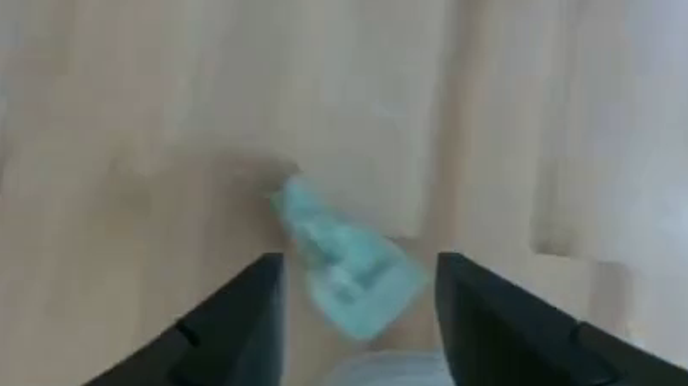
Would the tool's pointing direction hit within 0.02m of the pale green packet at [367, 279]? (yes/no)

No

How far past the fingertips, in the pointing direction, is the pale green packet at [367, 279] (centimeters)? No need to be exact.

About 6cm

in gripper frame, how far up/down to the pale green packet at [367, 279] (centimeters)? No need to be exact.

Down: 4cm

